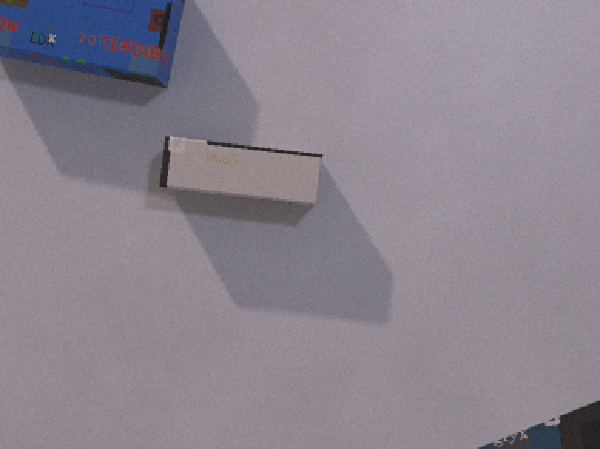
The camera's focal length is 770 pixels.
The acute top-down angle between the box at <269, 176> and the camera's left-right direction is 7 degrees.
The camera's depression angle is 89 degrees.
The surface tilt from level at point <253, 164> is 0 degrees.
